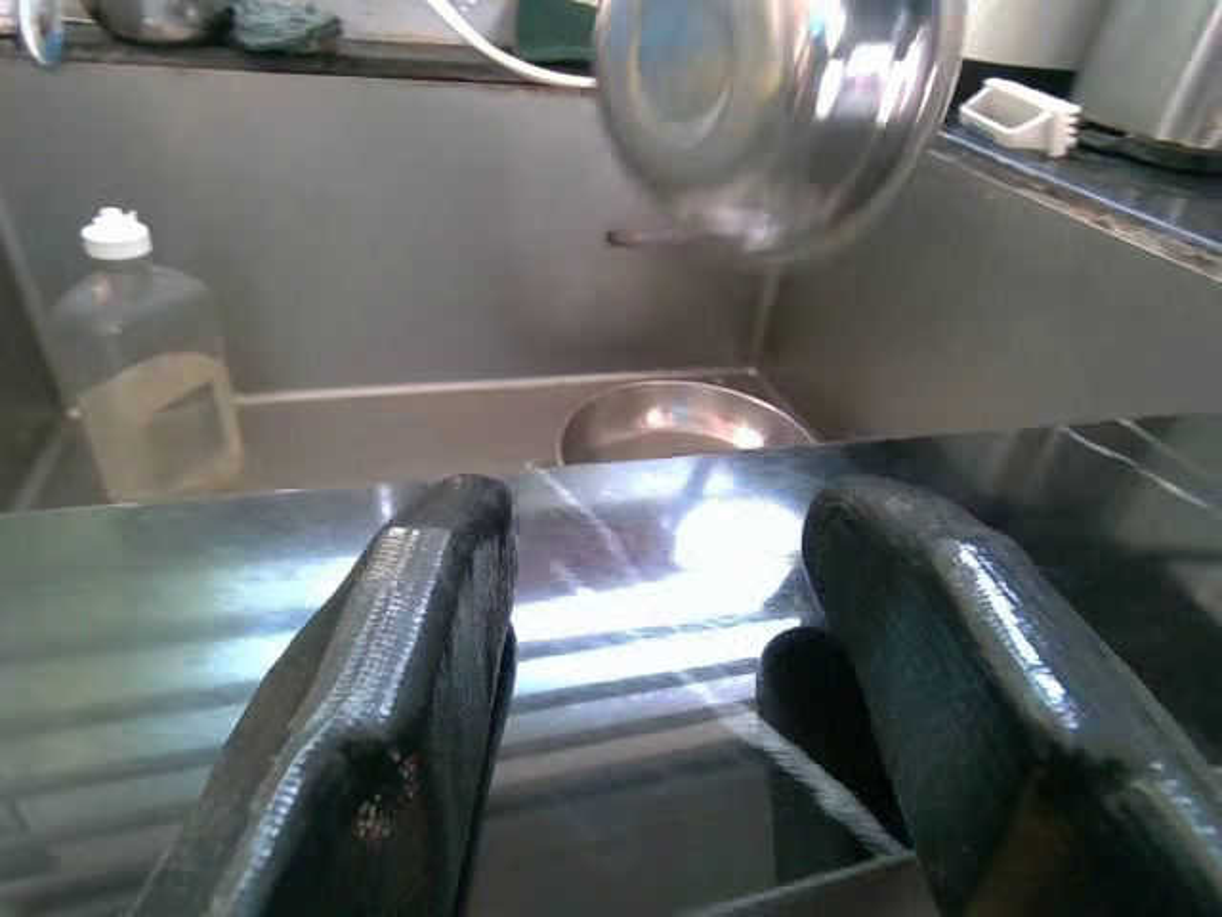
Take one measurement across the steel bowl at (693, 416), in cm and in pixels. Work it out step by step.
Real span ≈ 15.4 cm
Edge pixels: (565, 425), (780, 410)
Apparent span = √((780 − 565)² + (425 − 410)²) = 216 px
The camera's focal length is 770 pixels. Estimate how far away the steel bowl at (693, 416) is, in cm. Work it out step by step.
Depth = focal length × real span / apparent span = 770 × 15.4 / 216 = 54.9 cm
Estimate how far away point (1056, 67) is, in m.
0.483
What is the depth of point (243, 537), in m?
0.115
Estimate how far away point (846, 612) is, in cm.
9.4
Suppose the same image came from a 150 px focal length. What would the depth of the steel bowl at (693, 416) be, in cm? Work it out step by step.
Depth = focal length × real span / apparent span = 150 × 15.4 / 216 = 10.7 cm
